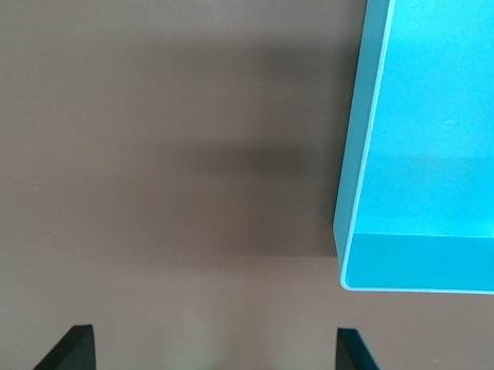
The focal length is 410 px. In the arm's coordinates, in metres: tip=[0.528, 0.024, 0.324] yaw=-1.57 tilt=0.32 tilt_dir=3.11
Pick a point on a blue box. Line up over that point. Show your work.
Blue box: pixel (461, 188)
Going straight down, the gripper lands at: (236, 119)
Offset right in the picture ≈ 0.274 m
Offset up in the picture ≈ -0.086 m
Picture right, in the arm's axes = (cos(yaw), sin(yaw)) = (cos(-1.57), sin(-1.57)) = (0.001, -1.000)
Picture up, in the arm's axes = (-sin(yaw), cos(yaw)) = (1.000, 0.001)
Move = offset right · picture right + offset up · picture up = 0.274 · (0.001, -1.000) + (-0.086) · (1.000, 0.001) = (-0.086, -0.274) m
New position = tip + move = (0.528, 0.024) + (-0.086, -0.274) = (0.442, -0.250) m
Length of the move = √((-0.086)² + (-0.274)²) = 0.287 m
Already lined up (within 0.02 m)? 0.287 ≥ 0.02, so no
